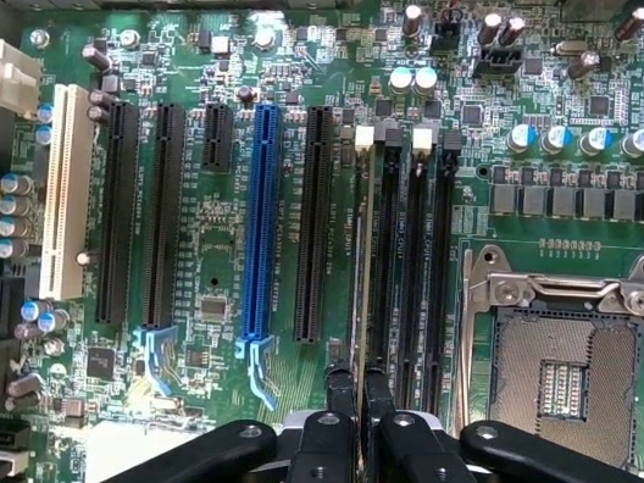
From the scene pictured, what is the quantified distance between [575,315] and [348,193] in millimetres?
95

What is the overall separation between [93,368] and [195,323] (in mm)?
49

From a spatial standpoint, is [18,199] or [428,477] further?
[18,199]

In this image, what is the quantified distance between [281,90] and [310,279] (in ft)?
0.253

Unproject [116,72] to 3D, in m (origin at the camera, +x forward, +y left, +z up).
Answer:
(0.201, 0.087, 0.071)

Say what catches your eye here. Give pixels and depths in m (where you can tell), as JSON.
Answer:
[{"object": "motherboard", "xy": [220, 278], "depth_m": 0.194}, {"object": "ram", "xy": [362, 268]}]

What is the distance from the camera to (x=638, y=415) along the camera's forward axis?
172 mm

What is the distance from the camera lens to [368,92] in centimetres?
18.9

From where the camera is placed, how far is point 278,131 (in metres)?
0.189

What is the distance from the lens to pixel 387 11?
0.190 meters

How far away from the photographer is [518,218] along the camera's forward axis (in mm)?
180

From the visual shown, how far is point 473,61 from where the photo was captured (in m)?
0.184

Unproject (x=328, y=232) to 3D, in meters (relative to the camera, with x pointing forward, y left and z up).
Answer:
(0.189, -0.003, 0.004)

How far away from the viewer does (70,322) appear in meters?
0.201

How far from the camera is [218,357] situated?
193 mm

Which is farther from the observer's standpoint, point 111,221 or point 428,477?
point 111,221

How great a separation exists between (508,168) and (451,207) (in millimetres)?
26

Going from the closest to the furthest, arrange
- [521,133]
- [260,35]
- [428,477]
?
[428,477]
[521,133]
[260,35]
